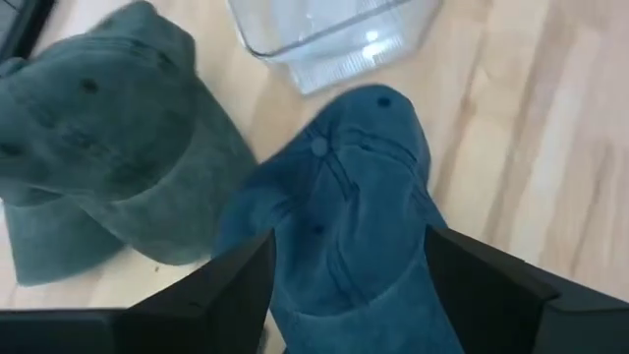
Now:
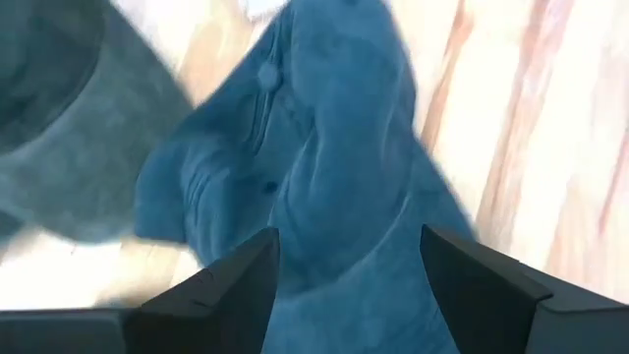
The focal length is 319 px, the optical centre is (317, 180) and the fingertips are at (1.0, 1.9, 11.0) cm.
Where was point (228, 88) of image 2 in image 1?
[287, 152]
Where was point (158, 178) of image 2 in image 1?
[236, 218]
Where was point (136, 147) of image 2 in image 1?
[217, 193]
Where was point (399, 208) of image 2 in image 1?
[416, 253]
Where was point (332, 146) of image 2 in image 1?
[370, 210]
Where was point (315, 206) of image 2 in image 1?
[358, 251]
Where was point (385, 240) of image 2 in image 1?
[405, 275]
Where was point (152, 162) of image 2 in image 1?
[231, 206]
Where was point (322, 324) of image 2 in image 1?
[358, 335]
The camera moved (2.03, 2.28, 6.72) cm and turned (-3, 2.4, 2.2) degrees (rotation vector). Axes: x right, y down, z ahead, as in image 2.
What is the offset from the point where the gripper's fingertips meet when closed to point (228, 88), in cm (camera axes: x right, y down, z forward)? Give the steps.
Match in image 1: (287, 152)
Lens distortion: small
Corrected for the turn = (287, 152) rotated by (3, -2.4, -2.2) degrees = (272, 136)
Shift in y = 136 - 88 = 48 px
Pixels from centre = 136 - 180 = -44 px
Depth = (focal length * move down - pixels from centre * move ahead) / shift = (319 * 2.28 - (-44) * 6.72) / 48 = (727.32 - (-295.68)) / 48 = 1023 / 48 = 21.3 cm
Right of the camera = (x - centre x) * depth / focal length = (228 - 317) * 21.3 / 319 = -5.9 cm
Down from the camera = (y - centre y) * depth / focal length = (88 - 180) * 21.3 / 319 = -6.1 cm
Offset = (right, down, depth) - fingertips = (-5.9, -6.1, 21.3) - (1.0, 1.9, 11.0) = (-6.9, -8.0, 10.3) cm
Would closing now pinch that exact spot? no
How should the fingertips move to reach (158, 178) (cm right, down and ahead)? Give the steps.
Match in image 1: (236, 218)
Lens distortion: small
Corrected for the turn = (236, 218) rotated by (3, -2.4, -2.2) degrees = (223, 205)
Shift in x = 223 - 158 = 65 px
Pixels from centre = 223 - 317 = -94 px
Depth = (focal length * move right - pixels from centre * move ahead) / shift = (319 * 2.03 - (-94) * 6.72) / 65 = (647.57 - (-631.68)) / 65 = 1279.25 / 65 = 19.7 cm
Right of the camera = (x - centre x) * depth / focal length = (158 - 317) * 19.7 / 319 = -9.8 cm
Down from the camera = (y - centre y) * depth / focal length = (178 - 180) * 19.7 / 319 = -0.1 cm
Offset = (right, down, depth) - fingertips = (-9.8, -0.1, 19.7) - (1.0, 1.9, 11.0) = (-10.8, -2.0, 8.7) cm
Would closing now pinch that exact spot? no
